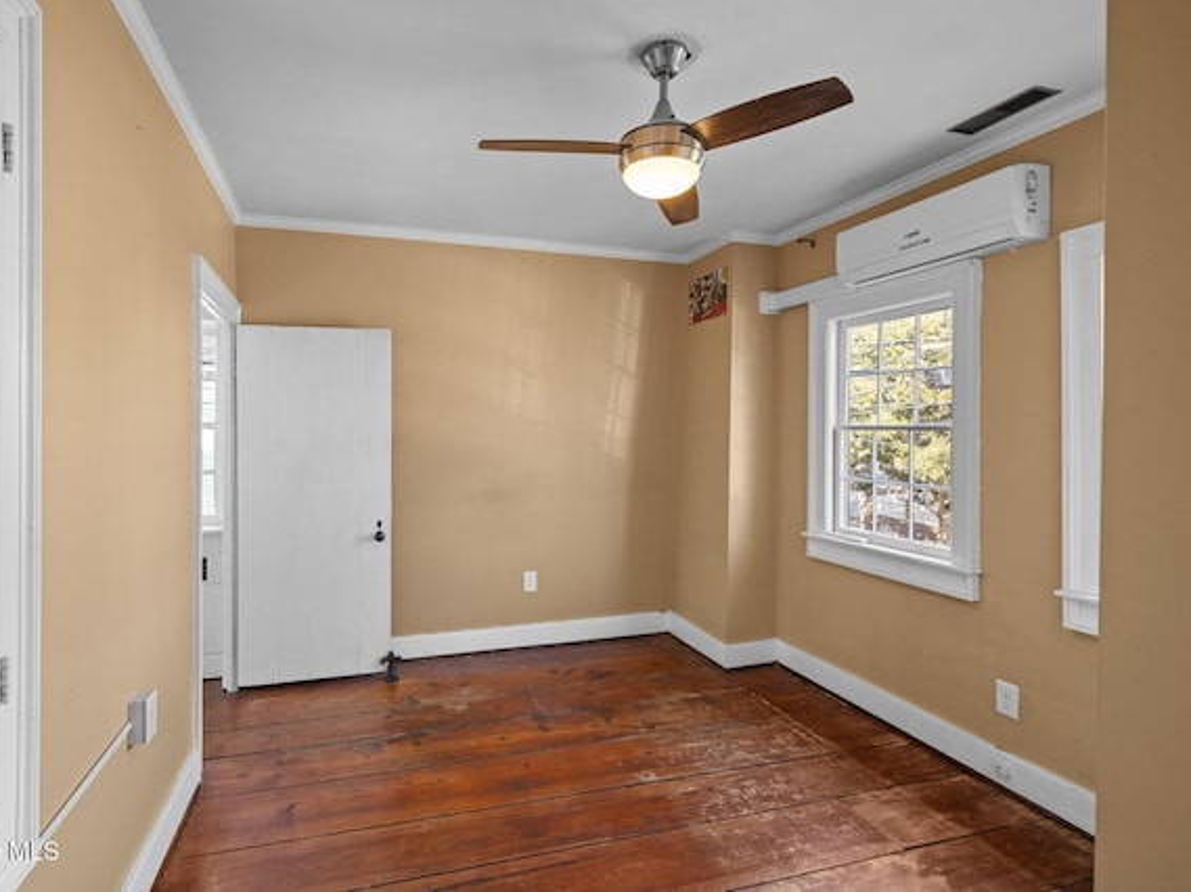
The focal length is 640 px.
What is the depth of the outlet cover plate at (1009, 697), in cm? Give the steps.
Endpoints: (1007, 681), (1007, 718)
True size ≈ 14.5 cm
Apparent size = 718 - 681 = 37 px
Depth = focal length × true size / apparent size = 640 × 14.5 / 37 = 250.8 cm
